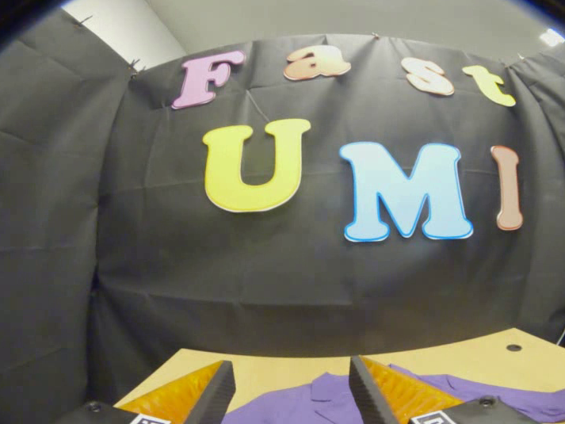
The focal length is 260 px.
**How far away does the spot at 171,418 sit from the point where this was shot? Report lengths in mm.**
The camera is 60mm from the spot at 171,418.

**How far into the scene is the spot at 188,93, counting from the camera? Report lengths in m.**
It's 1.013m away.

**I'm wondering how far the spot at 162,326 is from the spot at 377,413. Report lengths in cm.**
I get 93.0cm.

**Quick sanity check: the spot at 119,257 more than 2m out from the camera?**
nope

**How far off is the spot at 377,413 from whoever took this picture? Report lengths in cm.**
It's about 6.5cm away.

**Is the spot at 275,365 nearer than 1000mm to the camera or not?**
yep

